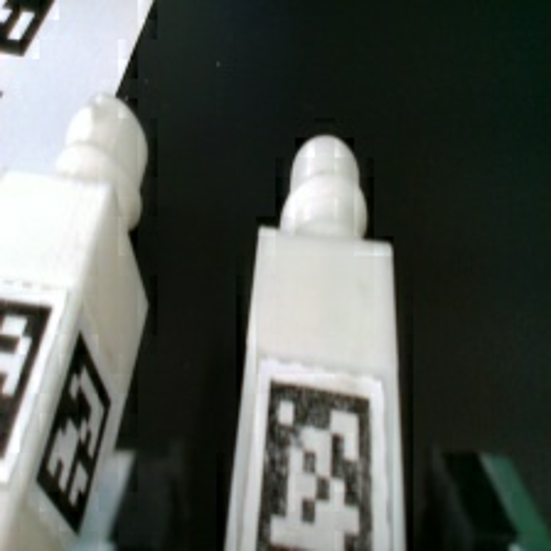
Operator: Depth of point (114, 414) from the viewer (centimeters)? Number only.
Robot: 10.0
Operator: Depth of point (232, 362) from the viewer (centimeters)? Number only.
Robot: 11.0
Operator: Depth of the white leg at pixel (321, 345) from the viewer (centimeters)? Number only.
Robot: 7.9
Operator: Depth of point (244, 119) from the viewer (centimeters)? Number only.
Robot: 14.8
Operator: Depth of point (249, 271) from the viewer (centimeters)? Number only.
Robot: 12.2
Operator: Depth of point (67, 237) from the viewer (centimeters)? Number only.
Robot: 9.0
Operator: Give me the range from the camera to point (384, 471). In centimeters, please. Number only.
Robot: 7.0
